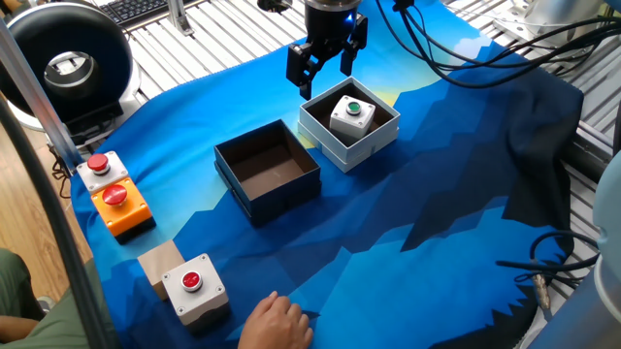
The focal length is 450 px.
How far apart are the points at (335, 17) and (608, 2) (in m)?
0.328
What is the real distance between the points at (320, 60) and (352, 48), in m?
0.069
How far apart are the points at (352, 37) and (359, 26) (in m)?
0.035
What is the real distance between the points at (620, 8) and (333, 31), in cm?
34.9
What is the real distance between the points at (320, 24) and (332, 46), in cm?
4.7
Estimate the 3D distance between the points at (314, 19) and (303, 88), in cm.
11.4
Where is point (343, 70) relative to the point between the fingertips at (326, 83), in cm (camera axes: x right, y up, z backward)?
3.0, 2.6, -1.7
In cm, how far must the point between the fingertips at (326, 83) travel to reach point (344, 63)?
4.7
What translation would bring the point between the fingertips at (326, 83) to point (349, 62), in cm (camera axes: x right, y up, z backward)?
3.8, 3.4, 0.6
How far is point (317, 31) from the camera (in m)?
0.630
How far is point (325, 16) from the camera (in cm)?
60.8
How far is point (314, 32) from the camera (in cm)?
63.5
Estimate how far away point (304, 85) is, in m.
0.696
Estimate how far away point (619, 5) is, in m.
0.355
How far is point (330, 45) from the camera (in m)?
0.657
